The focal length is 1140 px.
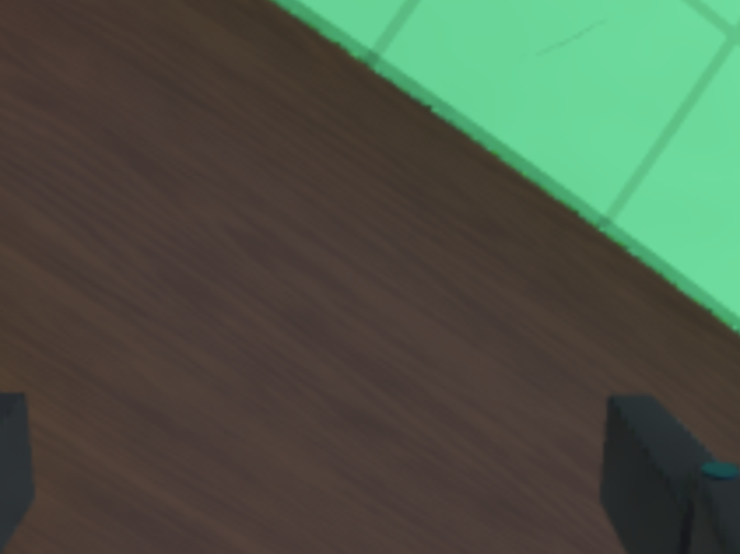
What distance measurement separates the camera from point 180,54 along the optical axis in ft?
3.24

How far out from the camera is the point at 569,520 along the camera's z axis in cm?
110.1

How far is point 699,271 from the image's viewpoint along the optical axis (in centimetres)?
20.3

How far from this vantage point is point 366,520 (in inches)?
42.79

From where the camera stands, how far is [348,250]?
1032 millimetres
